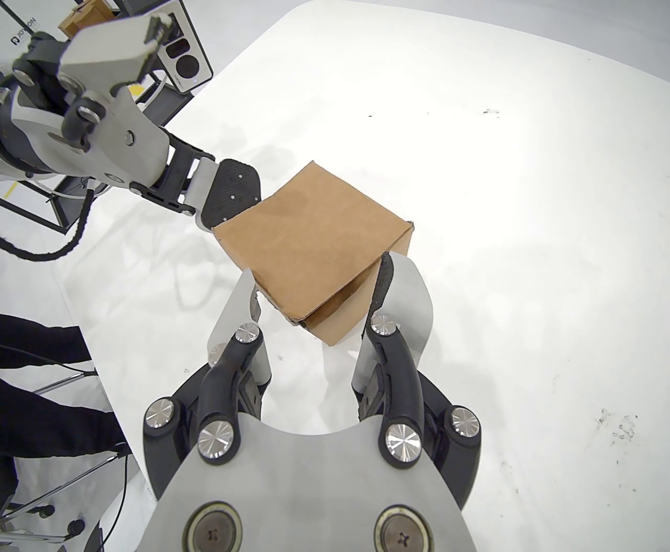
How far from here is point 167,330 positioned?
24.4 centimetres

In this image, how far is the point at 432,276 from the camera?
19.1cm

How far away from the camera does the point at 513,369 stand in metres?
0.15

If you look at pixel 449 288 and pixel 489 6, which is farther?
pixel 489 6

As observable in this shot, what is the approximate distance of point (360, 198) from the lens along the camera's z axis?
13.4cm

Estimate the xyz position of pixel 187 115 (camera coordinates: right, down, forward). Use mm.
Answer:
(-199, -226, 365)

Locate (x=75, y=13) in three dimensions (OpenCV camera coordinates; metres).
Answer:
(-0.859, -0.893, 0.753)

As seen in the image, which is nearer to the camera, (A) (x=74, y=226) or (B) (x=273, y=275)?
(B) (x=273, y=275)

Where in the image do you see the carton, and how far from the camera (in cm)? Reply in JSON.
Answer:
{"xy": [319, 260], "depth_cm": 12.0}

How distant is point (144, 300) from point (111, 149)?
0.18 metres

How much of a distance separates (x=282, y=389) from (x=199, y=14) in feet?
10.01

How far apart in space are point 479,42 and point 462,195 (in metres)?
0.21

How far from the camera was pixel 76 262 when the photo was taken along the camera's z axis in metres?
0.32

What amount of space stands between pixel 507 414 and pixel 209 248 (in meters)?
0.29

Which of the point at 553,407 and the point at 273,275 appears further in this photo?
the point at 553,407

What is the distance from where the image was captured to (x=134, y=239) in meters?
0.30

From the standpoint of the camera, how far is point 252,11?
1758 mm

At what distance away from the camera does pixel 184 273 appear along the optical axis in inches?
10.31
